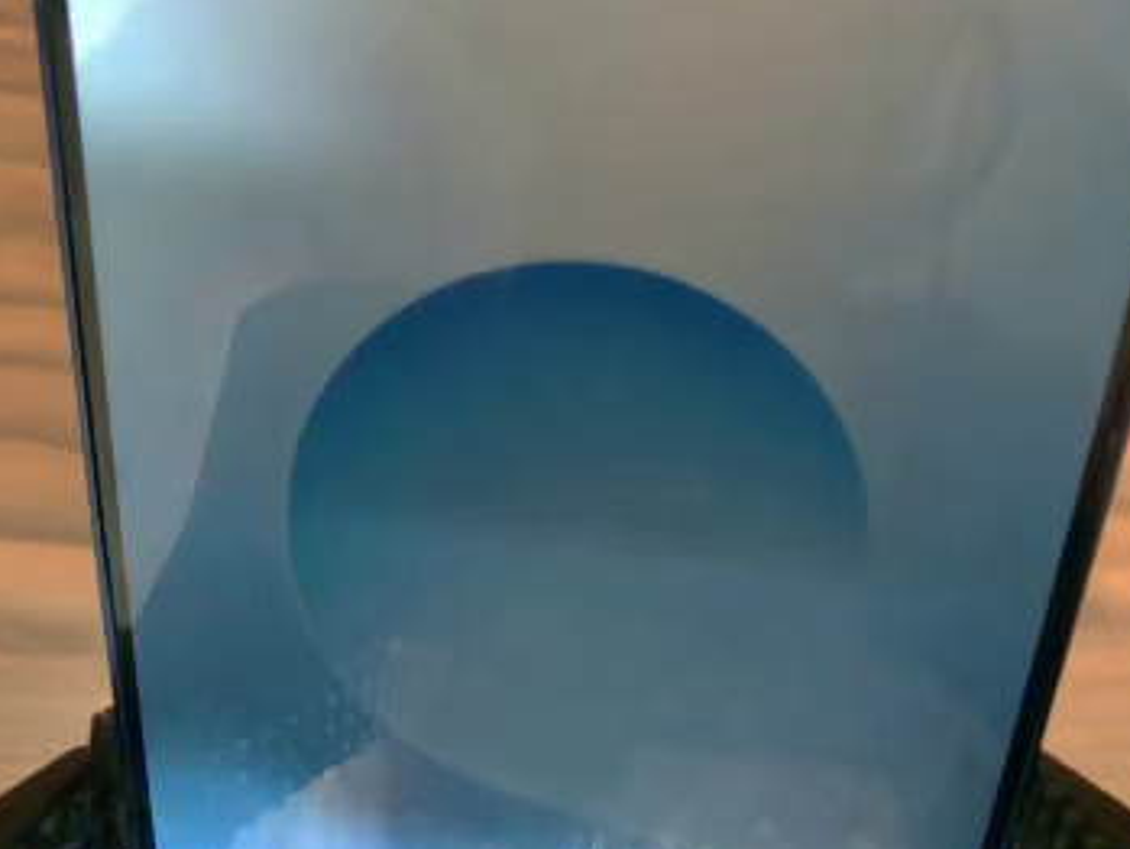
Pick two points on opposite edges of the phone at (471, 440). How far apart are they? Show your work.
Actual size ~ 7.6 cm
Endpoints: (89, 440), (1121, 440)
Size in pixels = 1121 - 89 = 1032 px
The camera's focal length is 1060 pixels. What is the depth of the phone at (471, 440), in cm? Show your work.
Distance = focal length * actual size / size in pixels = 1060 * 7.6 / 1032 = 7.8 cm
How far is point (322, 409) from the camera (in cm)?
7.8
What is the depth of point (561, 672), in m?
0.084
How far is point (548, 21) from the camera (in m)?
0.068
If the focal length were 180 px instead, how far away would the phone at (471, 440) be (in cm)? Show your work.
Distance = focal length * actual size / size in pixels = 180 * 7.6 / 1032 = 1.3 cm
